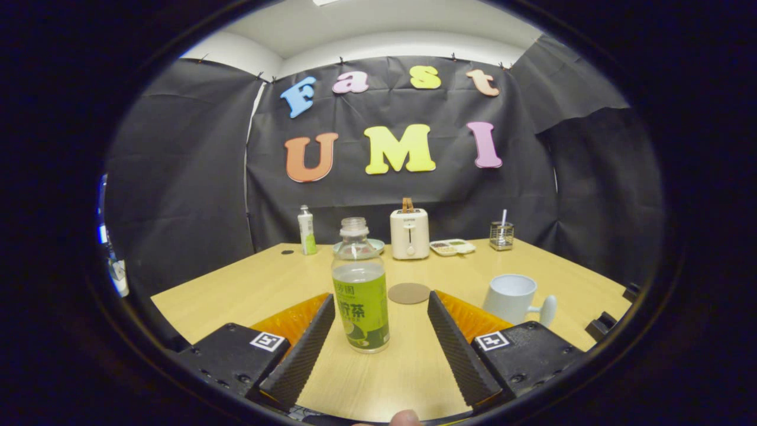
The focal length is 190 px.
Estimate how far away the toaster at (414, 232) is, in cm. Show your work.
True size ≈ 12.2 cm
Opposite edges: (391, 234), (428, 232)
Size in the image = sqrt((428 - 391)^2 + (234 - 232)^2) = 37 px
Distance = focal length * true size / size in the image = 190 * 12.2 / 37 = 62.6 cm
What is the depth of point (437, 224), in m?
0.900
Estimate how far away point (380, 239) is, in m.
0.918
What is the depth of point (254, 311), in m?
0.255
